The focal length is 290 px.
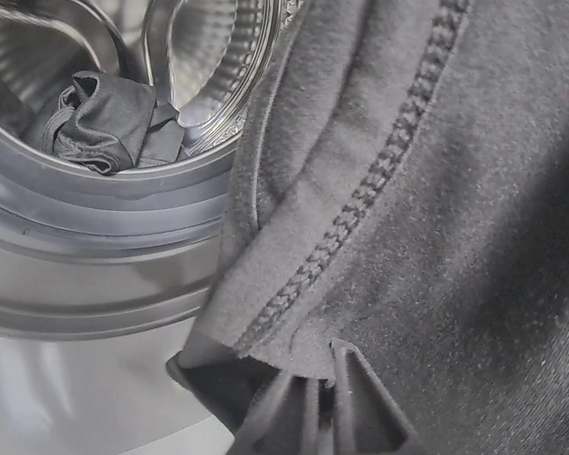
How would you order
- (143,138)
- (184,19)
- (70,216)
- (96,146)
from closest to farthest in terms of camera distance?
1. (70,216)
2. (96,146)
3. (143,138)
4. (184,19)

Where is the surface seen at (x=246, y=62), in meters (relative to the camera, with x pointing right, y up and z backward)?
(-0.071, 0.275, -0.444)

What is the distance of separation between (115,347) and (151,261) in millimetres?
78

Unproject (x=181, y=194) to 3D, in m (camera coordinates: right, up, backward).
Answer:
(-0.079, 0.024, -0.218)

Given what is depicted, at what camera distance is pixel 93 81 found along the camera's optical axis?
196 millimetres

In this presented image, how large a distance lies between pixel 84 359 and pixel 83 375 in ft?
0.07

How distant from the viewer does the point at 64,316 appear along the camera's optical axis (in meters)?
0.17

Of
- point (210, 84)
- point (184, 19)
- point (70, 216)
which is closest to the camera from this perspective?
point (70, 216)

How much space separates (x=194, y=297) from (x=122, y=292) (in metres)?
0.06

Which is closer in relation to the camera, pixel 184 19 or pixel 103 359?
pixel 103 359

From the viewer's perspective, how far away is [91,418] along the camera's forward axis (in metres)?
0.22

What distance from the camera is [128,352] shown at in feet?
0.69

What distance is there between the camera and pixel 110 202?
18.4cm

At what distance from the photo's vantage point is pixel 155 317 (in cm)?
21.3

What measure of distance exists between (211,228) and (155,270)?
0.158 ft

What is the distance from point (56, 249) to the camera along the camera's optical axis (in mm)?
145

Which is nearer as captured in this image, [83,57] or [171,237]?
[171,237]

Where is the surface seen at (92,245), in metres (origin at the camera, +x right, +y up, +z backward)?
(-0.115, -0.013, -0.161)

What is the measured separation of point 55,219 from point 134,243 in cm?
5.0

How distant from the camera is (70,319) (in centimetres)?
17.0

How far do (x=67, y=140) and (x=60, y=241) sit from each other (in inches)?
4.06

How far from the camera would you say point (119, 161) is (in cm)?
21.8
